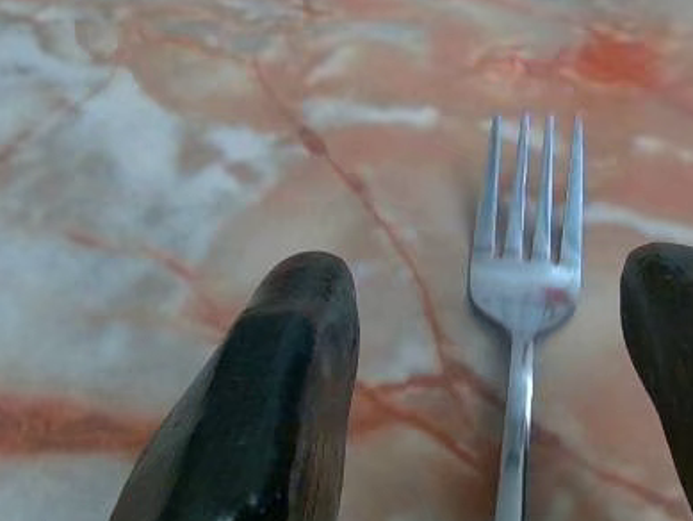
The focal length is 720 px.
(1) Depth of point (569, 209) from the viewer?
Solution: Approximately 6.1in.
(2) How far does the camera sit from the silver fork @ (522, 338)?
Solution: About 5.4in from the camera.
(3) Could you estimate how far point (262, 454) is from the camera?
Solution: 2.4in or so.
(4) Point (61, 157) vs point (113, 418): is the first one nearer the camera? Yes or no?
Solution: No
